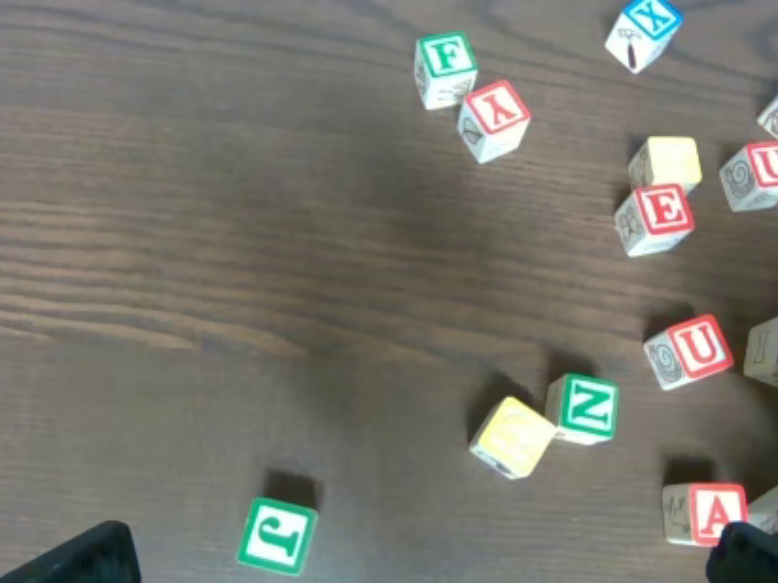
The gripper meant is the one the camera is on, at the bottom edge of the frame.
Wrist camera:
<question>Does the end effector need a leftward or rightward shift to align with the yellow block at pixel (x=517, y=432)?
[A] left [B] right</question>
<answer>B</answer>
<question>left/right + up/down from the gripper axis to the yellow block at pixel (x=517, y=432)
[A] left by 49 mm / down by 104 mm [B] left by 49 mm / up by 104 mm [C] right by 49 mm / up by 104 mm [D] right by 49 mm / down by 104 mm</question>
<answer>D</answer>
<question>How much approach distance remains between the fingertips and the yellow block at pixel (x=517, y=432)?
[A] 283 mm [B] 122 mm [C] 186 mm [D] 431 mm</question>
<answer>C</answer>
